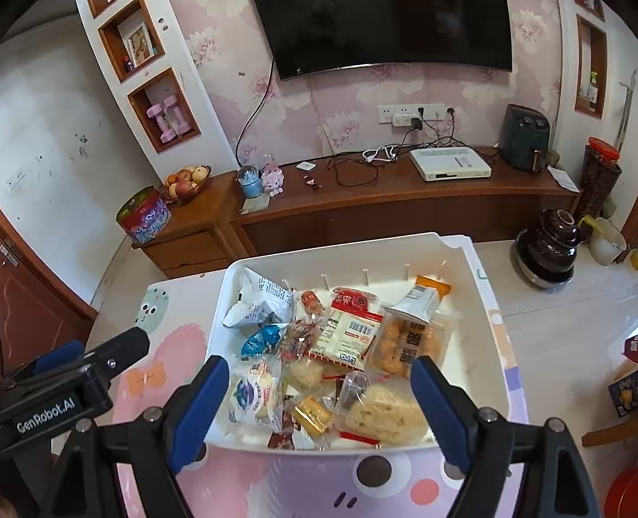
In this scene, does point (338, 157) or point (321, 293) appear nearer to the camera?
point (321, 293)

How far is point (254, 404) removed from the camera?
24.0cm

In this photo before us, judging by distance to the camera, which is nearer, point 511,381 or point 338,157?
point 511,381

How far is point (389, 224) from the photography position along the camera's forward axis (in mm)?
1132

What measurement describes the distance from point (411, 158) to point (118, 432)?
1273 millimetres

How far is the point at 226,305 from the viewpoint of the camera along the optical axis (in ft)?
1.086

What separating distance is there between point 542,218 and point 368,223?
804 mm

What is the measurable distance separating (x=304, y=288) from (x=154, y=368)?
30.0 cm

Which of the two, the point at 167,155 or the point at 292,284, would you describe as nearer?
the point at 292,284

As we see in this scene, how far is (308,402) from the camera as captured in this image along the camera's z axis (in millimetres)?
255

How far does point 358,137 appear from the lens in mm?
1220

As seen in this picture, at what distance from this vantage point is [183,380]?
34.6 cm

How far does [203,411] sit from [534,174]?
1.470 metres

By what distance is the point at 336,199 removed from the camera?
1.047m

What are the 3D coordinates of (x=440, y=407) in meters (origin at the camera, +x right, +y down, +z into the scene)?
(0.044, 0.052, 0.078)

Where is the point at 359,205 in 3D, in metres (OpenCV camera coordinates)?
(0.161, -0.215, 1.056)

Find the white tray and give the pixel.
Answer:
[484,334]

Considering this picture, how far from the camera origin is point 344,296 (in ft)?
1.123
